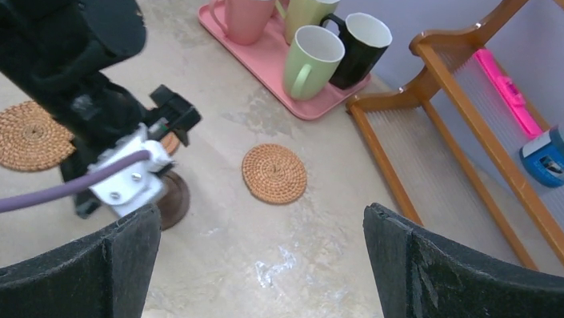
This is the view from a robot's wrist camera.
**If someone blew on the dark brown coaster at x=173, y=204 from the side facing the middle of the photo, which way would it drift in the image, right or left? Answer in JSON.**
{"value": "left"}

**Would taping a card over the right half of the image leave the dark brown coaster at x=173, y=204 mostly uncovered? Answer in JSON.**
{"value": "yes"}

